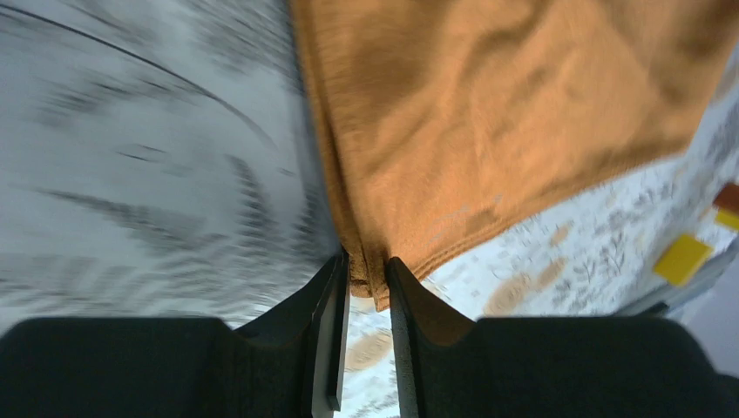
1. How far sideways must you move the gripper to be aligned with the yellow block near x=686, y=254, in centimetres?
32.2 cm to the right
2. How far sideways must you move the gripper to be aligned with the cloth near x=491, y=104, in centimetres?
4.9 cm to the right
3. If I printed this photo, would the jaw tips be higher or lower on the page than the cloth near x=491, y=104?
lower
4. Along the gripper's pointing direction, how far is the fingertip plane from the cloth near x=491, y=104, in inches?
1.8 in
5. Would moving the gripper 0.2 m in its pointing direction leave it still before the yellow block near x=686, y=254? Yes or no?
no
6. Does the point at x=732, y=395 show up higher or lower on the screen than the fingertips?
lower
